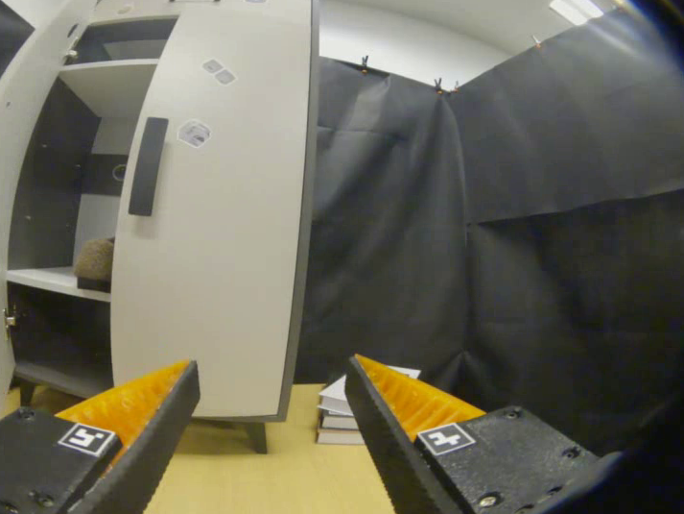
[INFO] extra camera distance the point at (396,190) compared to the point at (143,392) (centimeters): 79.7
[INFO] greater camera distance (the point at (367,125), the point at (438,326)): point at (438,326)
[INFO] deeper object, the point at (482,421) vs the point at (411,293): point at (411,293)
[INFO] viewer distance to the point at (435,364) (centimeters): 98.9
